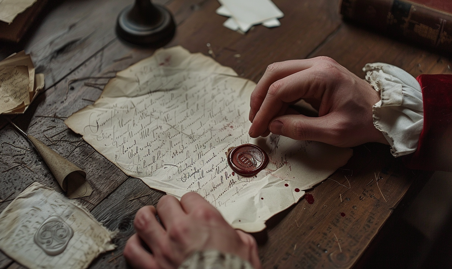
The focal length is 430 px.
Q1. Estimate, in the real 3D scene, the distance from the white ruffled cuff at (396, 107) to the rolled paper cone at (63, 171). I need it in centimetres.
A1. 34.6

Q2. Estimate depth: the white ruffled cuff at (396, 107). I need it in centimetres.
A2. 44.7

